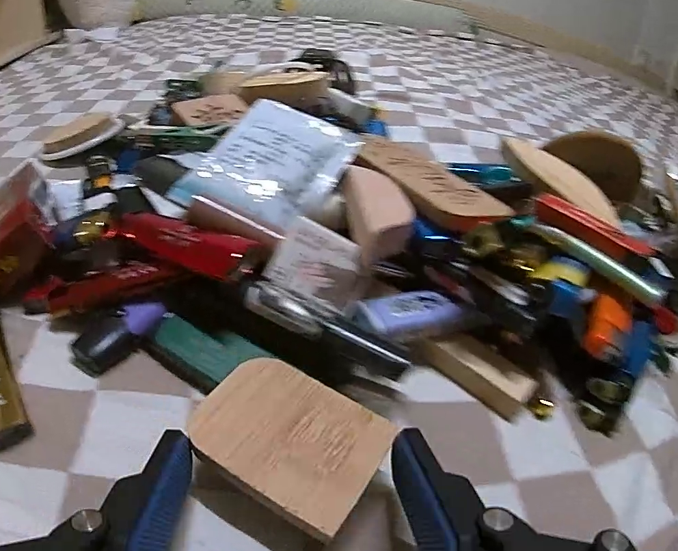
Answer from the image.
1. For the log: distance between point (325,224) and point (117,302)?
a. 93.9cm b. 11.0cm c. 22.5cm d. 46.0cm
b. 11.0cm
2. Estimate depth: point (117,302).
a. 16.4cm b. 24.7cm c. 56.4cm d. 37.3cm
a. 16.4cm
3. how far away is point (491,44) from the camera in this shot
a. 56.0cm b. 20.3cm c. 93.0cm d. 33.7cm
c. 93.0cm
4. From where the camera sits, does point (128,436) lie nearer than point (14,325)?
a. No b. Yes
b. Yes
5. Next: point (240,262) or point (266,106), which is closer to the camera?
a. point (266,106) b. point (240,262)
b. point (240,262)
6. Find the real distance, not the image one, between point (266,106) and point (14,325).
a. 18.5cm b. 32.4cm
a. 18.5cm
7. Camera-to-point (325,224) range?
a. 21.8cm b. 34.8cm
a. 21.8cm
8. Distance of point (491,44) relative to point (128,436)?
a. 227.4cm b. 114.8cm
b. 114.8cm
